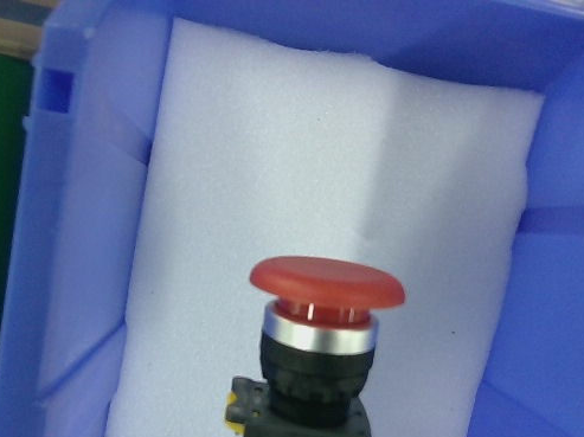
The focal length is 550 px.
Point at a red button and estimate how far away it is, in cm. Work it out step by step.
Pixel: (319, 290)
Edges: (254, 284), (404, 298)
Size in pixels = sqrt((404 - 254)^2 + (298 - 284)^2) = 151 px
Real size ≈ 4.1 cm
Distance from the camera = focal length * real size / size in pixels = 550 * 4.1 / 151 = 14.9 cm
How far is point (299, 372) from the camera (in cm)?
14.4
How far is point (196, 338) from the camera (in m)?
0.253
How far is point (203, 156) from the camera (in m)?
0.245
